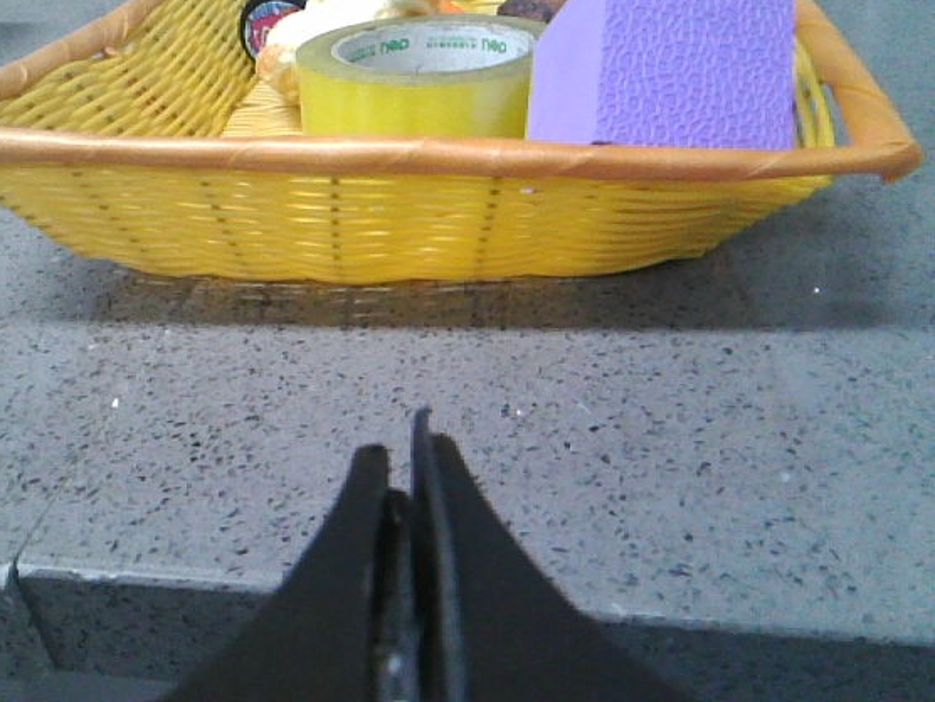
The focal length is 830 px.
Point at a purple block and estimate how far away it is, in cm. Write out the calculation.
Position in the image: (663, 53)
Edges: (537, 44), (792, 53)
Size in pixels = √((792 − 537)² + (53 − 44)²) = 255 px
True size ≈ 7.9 cm
Distance from the camera = focal length × true size / size in pixels = 830 × 7.9 / 255 = 25.7 cm
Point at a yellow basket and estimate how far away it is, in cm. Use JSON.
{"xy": [137, 192], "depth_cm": 25.6}
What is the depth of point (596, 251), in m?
0.27
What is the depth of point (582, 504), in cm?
19.9
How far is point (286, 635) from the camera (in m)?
0.07
